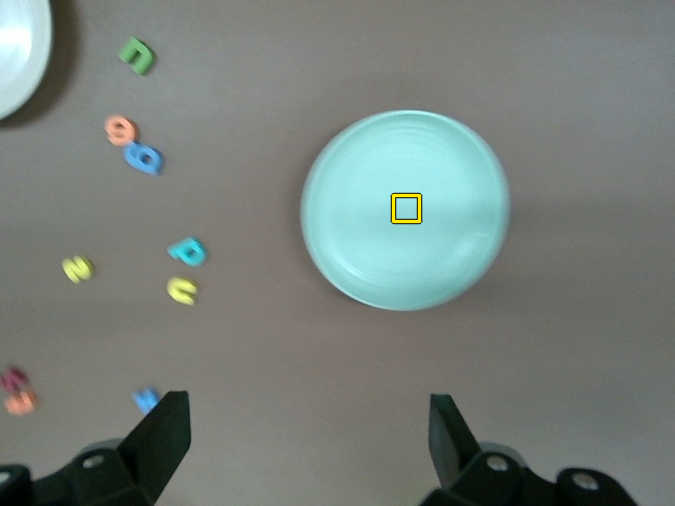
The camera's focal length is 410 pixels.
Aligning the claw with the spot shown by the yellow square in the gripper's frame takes 0.081 meters right and 0.077 meters up.
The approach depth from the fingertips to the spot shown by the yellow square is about 0.263 meters.
